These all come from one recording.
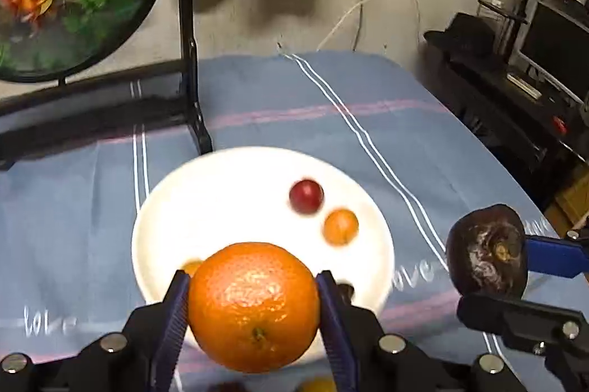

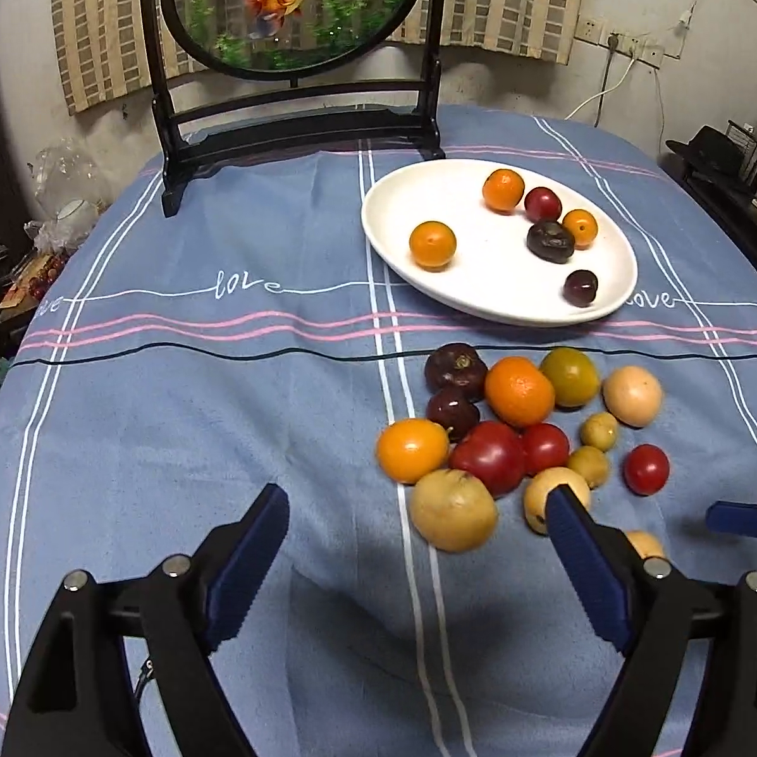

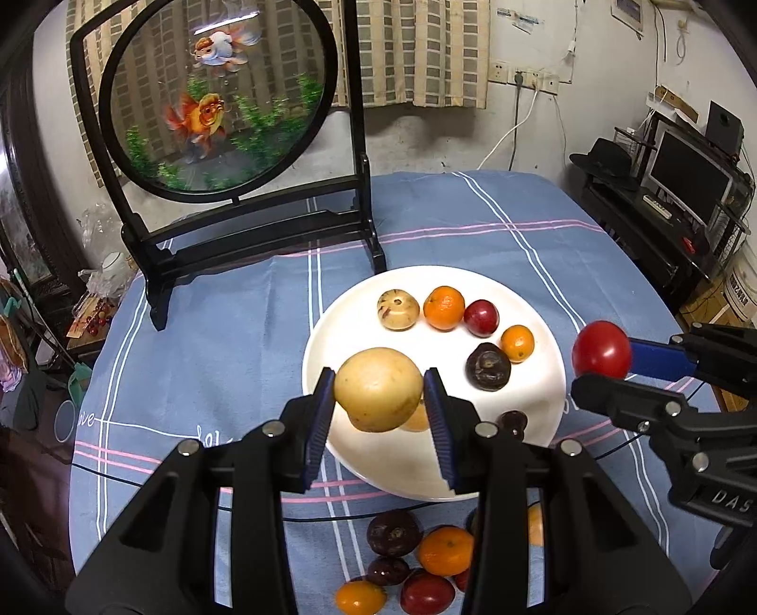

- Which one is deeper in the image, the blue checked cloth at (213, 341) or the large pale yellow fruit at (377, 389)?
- The blue checked cloth
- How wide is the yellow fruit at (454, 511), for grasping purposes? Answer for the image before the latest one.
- 4 cm
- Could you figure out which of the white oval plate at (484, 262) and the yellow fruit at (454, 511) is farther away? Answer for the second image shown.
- The white oval plate
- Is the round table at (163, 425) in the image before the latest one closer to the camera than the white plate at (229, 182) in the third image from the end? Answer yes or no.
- Yes
